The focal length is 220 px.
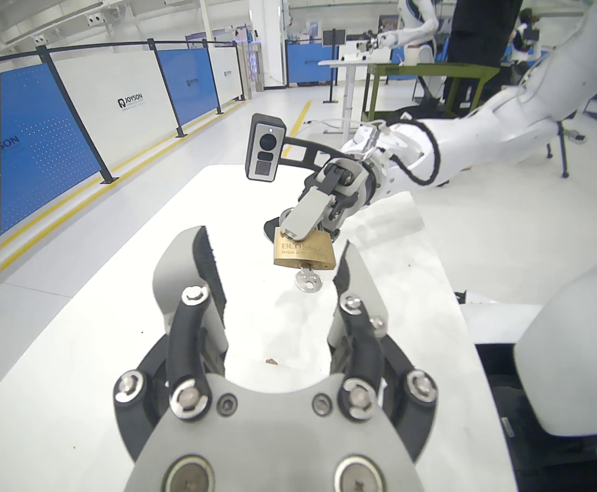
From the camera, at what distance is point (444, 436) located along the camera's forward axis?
19.9 cm

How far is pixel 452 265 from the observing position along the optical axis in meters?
1.193

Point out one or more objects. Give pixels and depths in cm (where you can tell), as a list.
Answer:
- small silver key [308, 280]
- small brown crumb [271, 362]: 26.4 cm
- brass padlock [304, 250]: 16.0 cm

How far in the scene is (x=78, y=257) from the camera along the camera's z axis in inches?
56.38

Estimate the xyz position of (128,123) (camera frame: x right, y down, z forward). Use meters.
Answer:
(-1.730, -1.411, 2.397)

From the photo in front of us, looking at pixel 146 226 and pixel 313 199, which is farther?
pixel 146 226

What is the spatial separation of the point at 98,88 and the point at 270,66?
13.326 feet

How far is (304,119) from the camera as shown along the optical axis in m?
3.451

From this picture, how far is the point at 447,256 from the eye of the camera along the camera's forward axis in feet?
4.088

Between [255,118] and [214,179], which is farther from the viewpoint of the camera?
[214,179]

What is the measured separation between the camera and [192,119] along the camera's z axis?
344.7 centimetres

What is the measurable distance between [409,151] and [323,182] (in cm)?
20.7

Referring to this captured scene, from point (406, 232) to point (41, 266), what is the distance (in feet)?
6.833

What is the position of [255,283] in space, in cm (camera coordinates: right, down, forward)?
(-4.2, 5.5, 35.4)

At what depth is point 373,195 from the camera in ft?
0.880

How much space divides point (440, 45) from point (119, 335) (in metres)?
2.916

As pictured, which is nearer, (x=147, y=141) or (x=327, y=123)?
(x=147, y=141)

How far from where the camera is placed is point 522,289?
104.7cm
